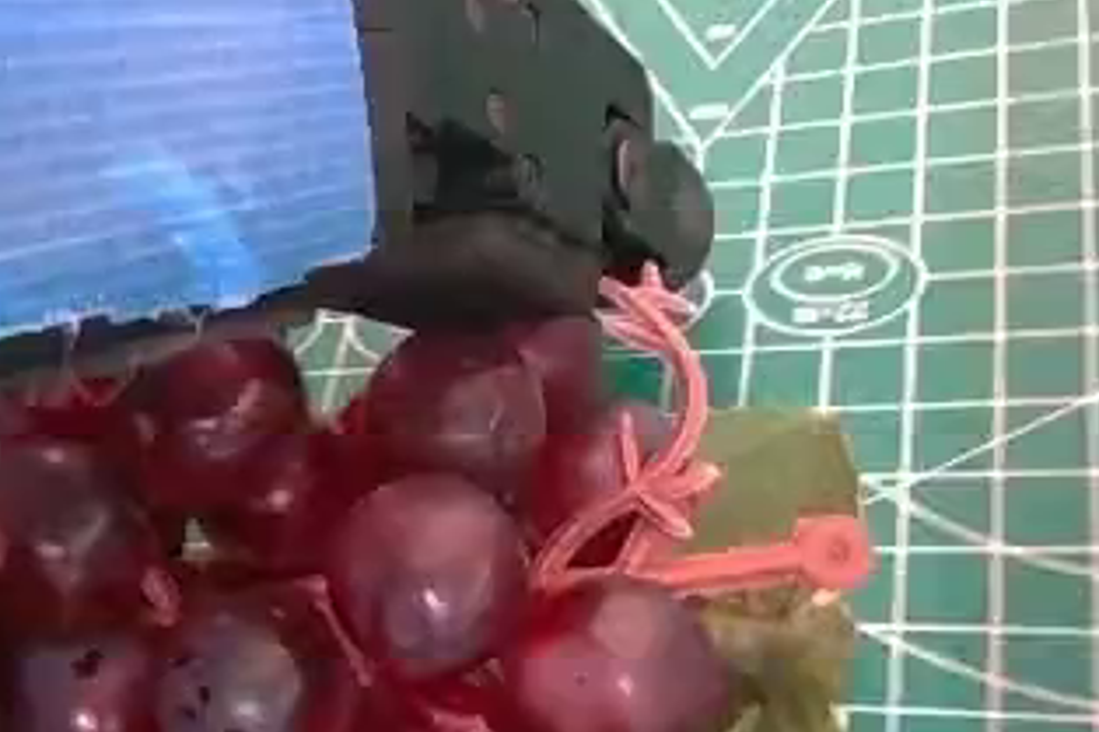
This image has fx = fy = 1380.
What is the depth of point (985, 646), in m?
0.143
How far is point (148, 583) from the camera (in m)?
0.119
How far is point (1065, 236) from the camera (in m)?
0.168
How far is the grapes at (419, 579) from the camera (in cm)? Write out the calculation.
Actual size ≈ 1.6 cm
Endpoints: (346, 621), (514, 526)
Apparent size = √((514 - 346)² + (621 - 526)²) = 193 px
Distance from the camera = focal length × actual size / apparent size = 1380 × 1.6 / 193 = 11.4 cm
